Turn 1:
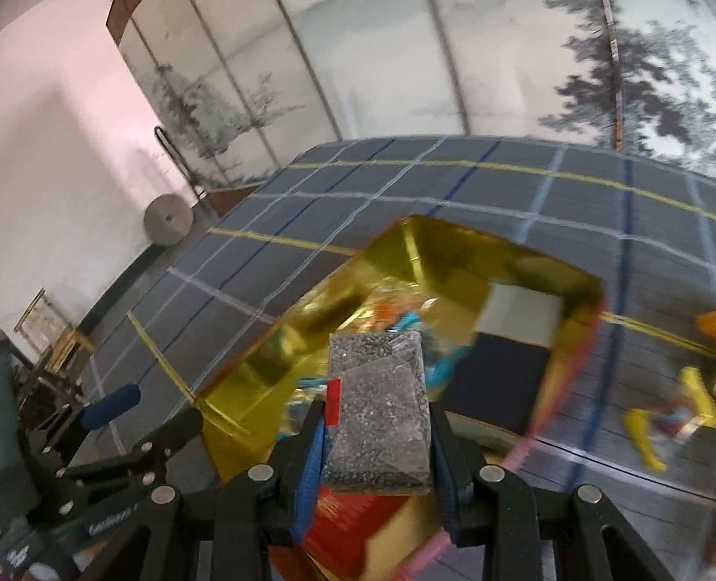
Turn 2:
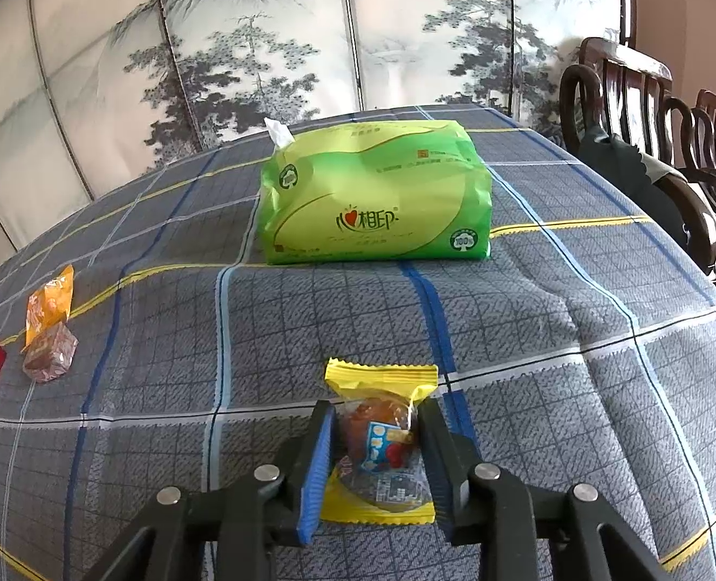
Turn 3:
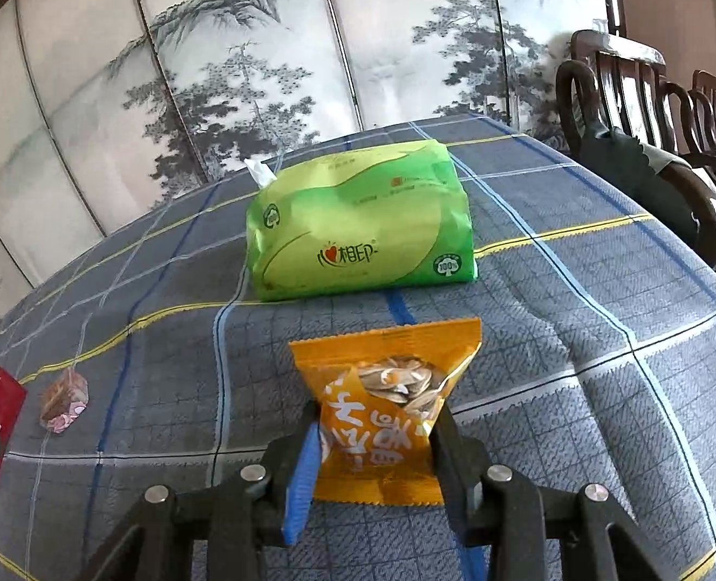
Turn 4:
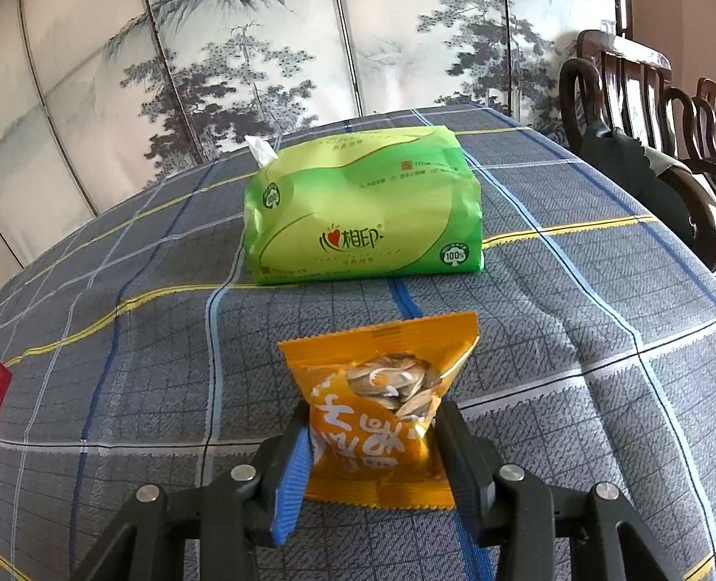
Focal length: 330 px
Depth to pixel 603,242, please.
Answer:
178 millimetres
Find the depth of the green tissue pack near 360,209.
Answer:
160 millimetres
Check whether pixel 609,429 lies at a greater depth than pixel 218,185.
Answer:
nope
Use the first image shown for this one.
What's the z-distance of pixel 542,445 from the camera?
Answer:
153 millimetres
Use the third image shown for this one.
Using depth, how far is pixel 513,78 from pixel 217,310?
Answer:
1125 millimetres
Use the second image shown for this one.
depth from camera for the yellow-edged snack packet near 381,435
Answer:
101 millimetres
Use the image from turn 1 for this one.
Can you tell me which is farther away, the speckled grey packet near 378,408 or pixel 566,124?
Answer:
pixel 566,124
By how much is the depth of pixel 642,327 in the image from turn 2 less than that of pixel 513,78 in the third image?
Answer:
708 millimetres
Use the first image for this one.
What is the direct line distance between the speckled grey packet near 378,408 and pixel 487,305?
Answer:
147 millimetres
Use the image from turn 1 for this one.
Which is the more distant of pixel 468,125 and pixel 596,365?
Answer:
pixel 468,125
